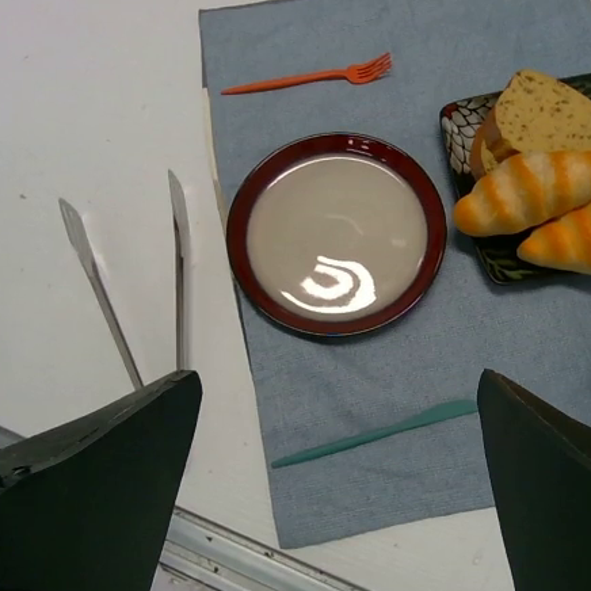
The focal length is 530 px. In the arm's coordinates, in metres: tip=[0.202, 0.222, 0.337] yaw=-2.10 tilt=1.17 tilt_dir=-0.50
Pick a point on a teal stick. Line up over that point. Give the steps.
Teal stick: pixel (380, 434)
Where the gripper would land: (373, 448)
Error right in the picture ≈ 0.006 m
Error up in the picture ≈ 0.012 m
Picture right, in the arm's axes = (cos(yaw), sin(yaw)) = (cos(-2.10), sin(-2.10)) = (-0.505, -0.863)
Picture up, in the arm's axes = (-sin(yaw), cos(yaw)) = (0.863, -0.505)
Move = error right * picture right + error up * picture up = 0.006 * (-0.505, -0.863) + 0.012 * (0.863, -0.505) = (0.007, -0.011) m
Goal = tip + move = (0.202, 0.222) + (0.007, -0.011) = (0.209, 0.211) m
Length of the move = sqrt(0.007^2 + (-0.011)^2) = 0.013 m
Lined up already (within 0.02 m)? 0.013 < 0.02, so yes
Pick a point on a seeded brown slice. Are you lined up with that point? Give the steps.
Seeded brown slice: pixel (549, 113)
Where the gripper would land: (373, 448)
Error right in the picture ≈ 0.154 m
Error up in the picture ≈ 0.283 m
Picture right, in the arm's axes = (cos(yaw), sin(yaw)) = (cos(-2.10), sin(-2.10)) = (-0.505, -0.863)
Picture up, in the arm's axes = (-sin(yaw), cos(yaw)) = (0.863, -0.505)
Move = error right * picture right + error up * picture up = 0.154 * (-0.505, -0.863) + 0.283 * (0.863, -0.505) = (0.166, -0.276) m
Goal = tip + move = (0.202, 0.222) + (0.166, -0.276) = (0.368, -0.054) m
Length of the move = sqrt(0.166^2 + (-0.276)^2) = 0.322 m
Lined up (within 0.02 m)? 0.322 >= 0.02, so no
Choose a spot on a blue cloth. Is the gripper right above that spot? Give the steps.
Blue cloth: pixel (332, 359)
Where the gripper would land: (373, 448)
Error right in the picture ≈ -0.036 m
Error up in the picture ≈ 0.077 m
Picture right, in the arm's axes = (cos(yaw), sin(yaw)) = (cos(-2.10), sin(-2.10)) = (-0.505, -0.863)
Picture up, in the arm's axes = (-sin(yaw), cos(yaw)) = (0.863, -0.505)
Move = error right * picture right + error up * picture up = -0.036 * (-0.505, -0.863) + 0.077 * (0.863, -0.505) = (0.085, -0.008) m
Goal = tip + move = (0.202, 0.222) + (0.085, -0.008) = (0.287, 0.214) m
Length of the move = sqrt(0.085^2 + (-0.008)^2) = 0.085 m
Lined up (within 0.02 m)? 0.085 >= 0.02, so no
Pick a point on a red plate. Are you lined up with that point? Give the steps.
Red plate: pixel (332, 210)
Where the gripper would land: (373, 448)
Error right in the picture ≈ -0.039 m
Error up in the picture ≈ 0.221 m
Picture right, in the arm's axes = (cos(yaw), sin(yaw)) = (cos(-2.10), sin(-2.10)) = (-0.505, -0.863)
Picture up, in the arm's axes = (-sin(yaw), cos(yaw)) = (0.863, -0.505)
Move = error right * picture right + error up * picture up = -0.039 * (-0.505, -0.863) + 0.221 * (0.863, -0.505) = (0.210, -0.078) m
Goal = tip + move = (0.202, 0.222) + (0.210, -0.078) = (0.412, 0.144) m
Length of the move = sqrt(0.210^2 + (-0.078)^2) = 0.224 m
Lined up (within 0.02 m)? 0.224 >= 0.02, so no
